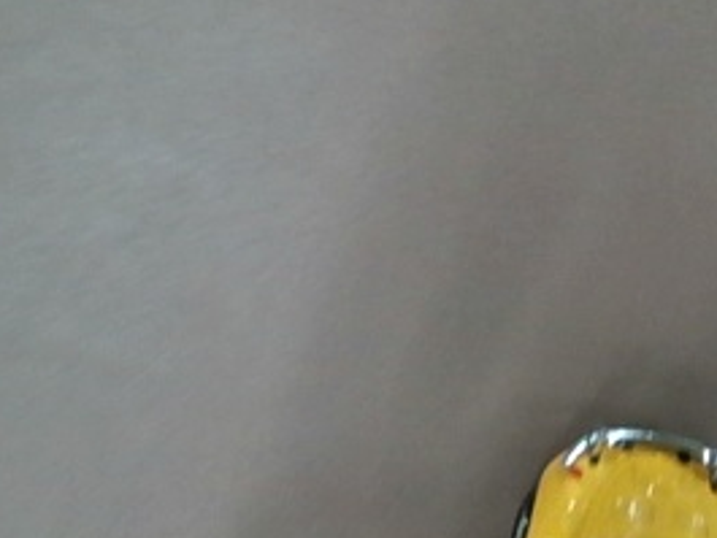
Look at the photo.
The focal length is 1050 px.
Prompt: Range to point (610,379)? Use millimeters. Roughly is fine.
Response: 201 mm

Prompt: Range to point (25,20)? Use millimeters. Roughly is fine.
Response: 205 mm

Prompt: Range to point (355,241)? Use millimeters. Roughly is fine.
Response: 203 mm

Prompt: Range to point (369,250)? Use millimeters. Roughly is fine.
Response: 203 mm

